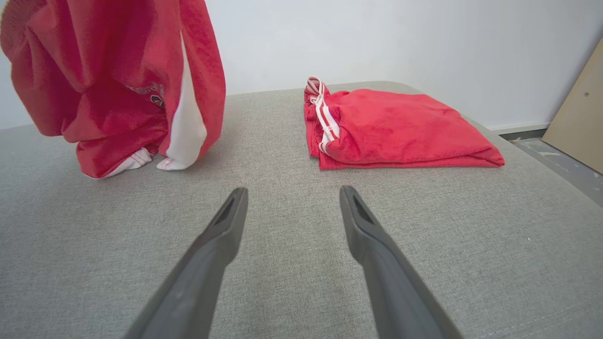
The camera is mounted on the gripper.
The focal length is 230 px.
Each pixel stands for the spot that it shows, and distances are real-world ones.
Distance (the spot at pixel (262, 225), the spot at pixel (177, 239)) ... 7.1 centimeters
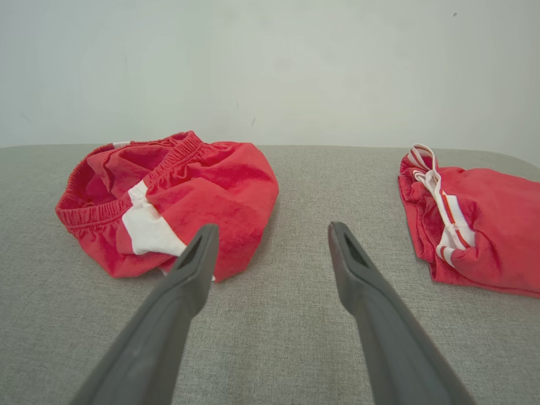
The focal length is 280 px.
Distance (the spot at pixel (497, 24), the spot at pixel (467, 199)) ... 50.2 centimeters
